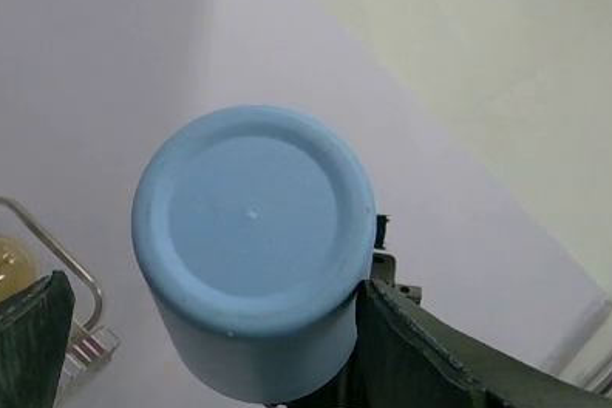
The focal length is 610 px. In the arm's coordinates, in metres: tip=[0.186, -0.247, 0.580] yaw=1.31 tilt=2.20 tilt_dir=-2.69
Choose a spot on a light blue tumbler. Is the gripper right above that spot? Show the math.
Light blue tumbler: pixel (254, 212)
Spot straight below the gripper: (211, 289)
Error right in the picture ≈ -0.005 m (as if seen from straight overhead; perspective puts the point's pixel right of the landing spot)
Error up in the picture ≈ 0.001 m
Picture right, in the arm's axes = (cos(yaw), sin(yaw)) = (cos(1.31), sin(1.31)) = (0.258, 0.966)
Picture up, in the arm's axes = (-sin(yaw), cos(yaw)) = (-0.966, 0.258)
Move = error right × picture right + error up × picture up = -0.005 × (0.258, 0.966) + 0.001 × (-0.966, 0.258) = (-0.002, -0.005) m
Target = tip + move = (0.186, -0.247) + (-0.002, -0.005) = (0.184, -0.252) m
Length of the move = √((-0.002)² + (-0.005)²) = 0.005 m
Lined up (within 0.02 m)? 0.005 < 0.02, so yes
